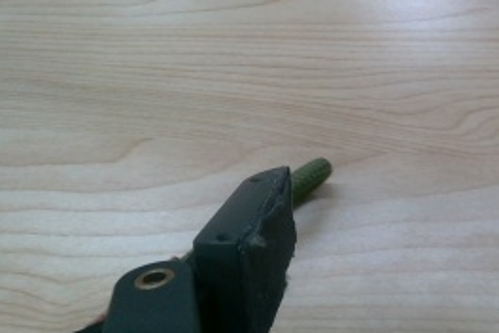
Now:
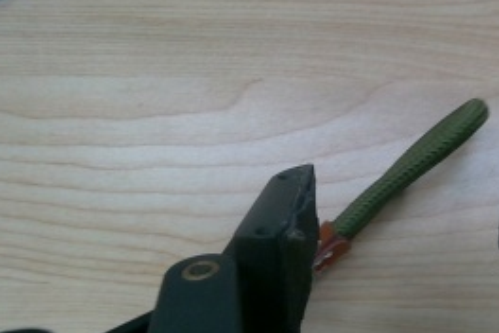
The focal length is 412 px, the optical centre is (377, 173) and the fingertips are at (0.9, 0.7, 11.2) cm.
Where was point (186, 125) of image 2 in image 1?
[72, 174]
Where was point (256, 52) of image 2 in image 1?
[151, 116]
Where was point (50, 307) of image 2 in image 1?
out of view
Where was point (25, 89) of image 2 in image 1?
out of view
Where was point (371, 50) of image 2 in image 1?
[252, 120]
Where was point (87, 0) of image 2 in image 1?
[8, 65]
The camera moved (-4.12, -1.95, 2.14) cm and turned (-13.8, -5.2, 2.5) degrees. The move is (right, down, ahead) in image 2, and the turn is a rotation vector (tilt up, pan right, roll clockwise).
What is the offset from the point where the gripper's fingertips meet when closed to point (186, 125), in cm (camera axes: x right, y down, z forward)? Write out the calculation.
Match in image 1: (72, 174)
Lens distortion: small
Corrected for the turn = (72, 174) rotated by (13.8, 5.2, -2.5) degrees = (118, 88)
Parallax in x = 118 - 186 = -68 px
Pixels from centre = 118 - 377 = -259 px
Depth = (focal length * move right - pixels from centre * move ahead) / parallax = (412 * (-4.12) - (-259) * 2.14) / (-68) = (-1697.44 - (-554.26)) / (-68) = -1143.18 / (-68) = 16.8 cm
Right of the camera = (x - centre x) * depth / focal length = (186 - 377) * 16.8 / 412 = -7.8 cm
Down from the camera = (y - centre y) * depth / focal length = (125 - 173) * 16.8 / 412 = -2.0 cm
From the fingertips = (right, down, depth) - fingertips = (-7.8, -2.0, 16.8) - (0.9, 0.7, 11.2) = (-8.7, -2.7, 5.6) cm
Between the fingers? no
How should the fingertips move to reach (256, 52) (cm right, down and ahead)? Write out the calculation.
Match in image 1: (151, 116)
Lens distortion: small
Corrected for the turn = (151, 116) rotated by (13.8, 5.2, -2.5) degrees = (181, 24)
Parallax in x = 181 - 256 = -75 px
Pixels from centre = 181 - 377 = -196 px
Depth = (focal length * move right - pixels from centre * move ahead) / parallax = (412 * (-4.12) - (-196) * 2.14) / (-75) = (-1697.44 - (-419.44)) / (-75) = -1278 / (-75) = 17.0 cm
Right of the camera = (x - centre x) * depth / focal length = (256 - 377) * 17.0 / 412 = -5.0 cm
Down from the camera = (y - centre y) * depth / focal length = (52 - 173) * 17.0 / 412 = -5.0 cm
From the fingertips = (right, down, depth) - fingertips = (-5.0, -5.0, 17.0) - (0.9, 0.7, 11.2) = (-5.9, -5.7, 5.8) cm
Between the fingers? no
